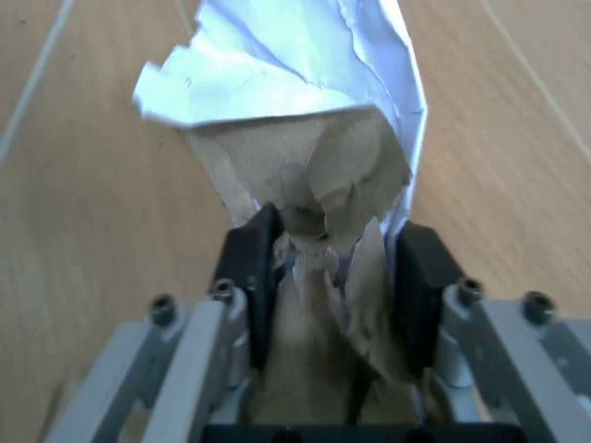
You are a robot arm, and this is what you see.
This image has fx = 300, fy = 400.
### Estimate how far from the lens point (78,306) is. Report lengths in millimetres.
130 mm from the camera.

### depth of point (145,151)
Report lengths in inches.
Depth: 5.6 in.

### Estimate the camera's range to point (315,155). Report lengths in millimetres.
About 120 mm from the camera.

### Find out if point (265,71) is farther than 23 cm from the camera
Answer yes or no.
no

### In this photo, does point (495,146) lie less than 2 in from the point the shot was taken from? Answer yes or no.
no

